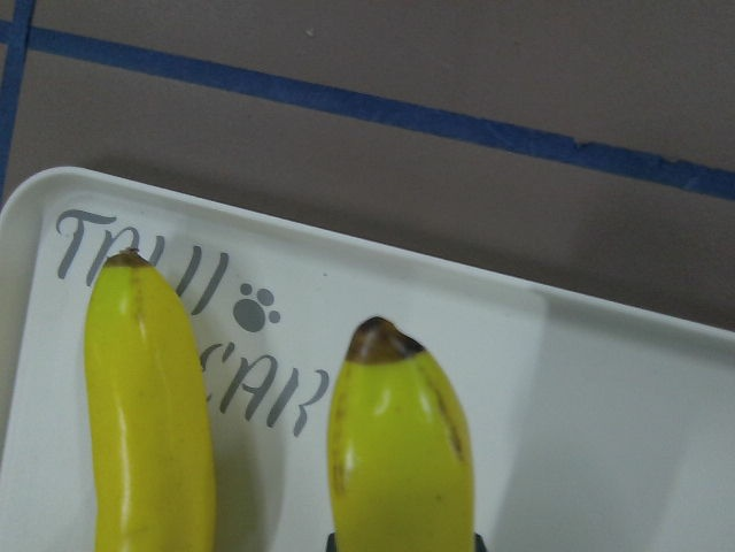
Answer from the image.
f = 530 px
**Question:** If you stretched a string from the point at (424, 55) straight to the point at (70, 435), how long would it be?
**Answer:** roughly 21.5 cm

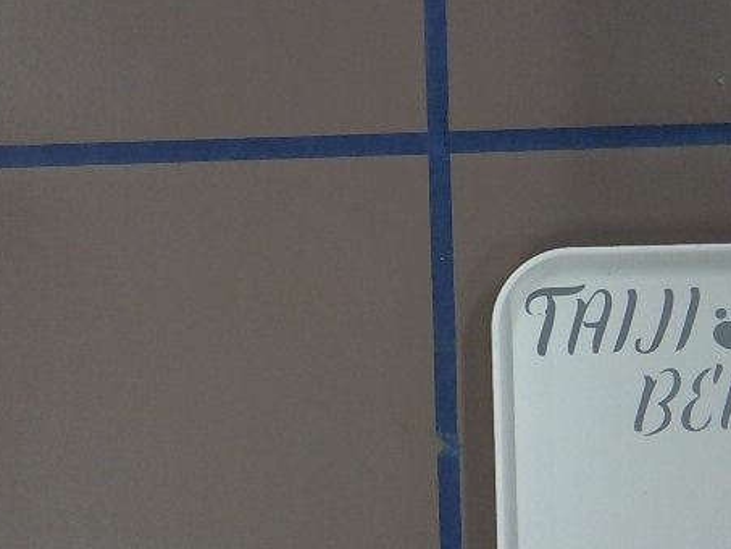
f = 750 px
**Question:** If you stretched a string from the point at (73, 488) straight to the point at (426, 417), how long would it be?
**Answer:** roughly 16.4 cm

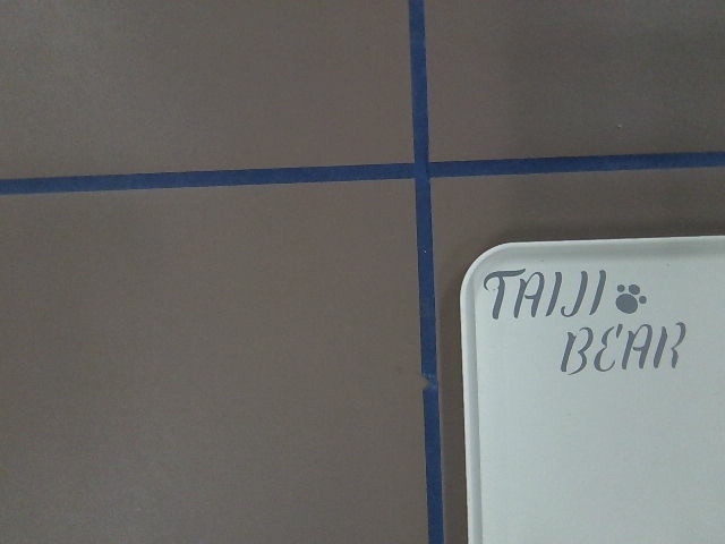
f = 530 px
**Question:** If you stretched a string from the point at (512, 135) straight to the point at (549, 192), how long would it be?
**Answer:** roughly 4.3 cm

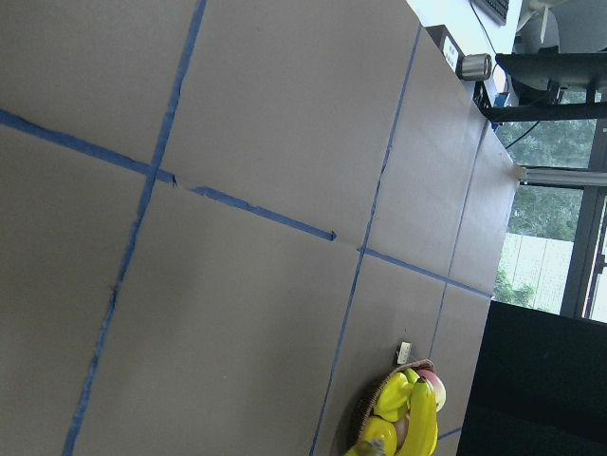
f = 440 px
**Question:** If you stretched a string from the point at (426, 388) straight to the point at (56, 167), how long would it be?
**Answer:** roughly 67.7 cm

